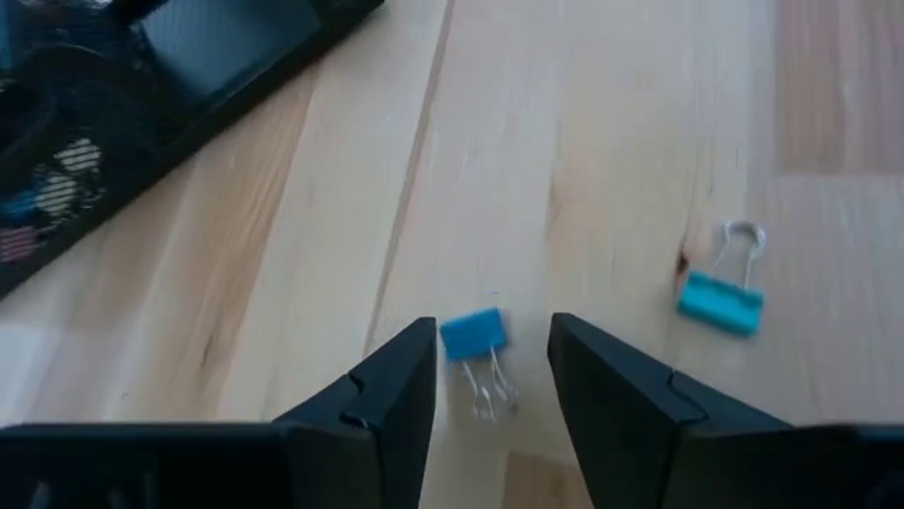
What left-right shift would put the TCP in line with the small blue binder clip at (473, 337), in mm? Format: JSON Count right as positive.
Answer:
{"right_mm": -6}
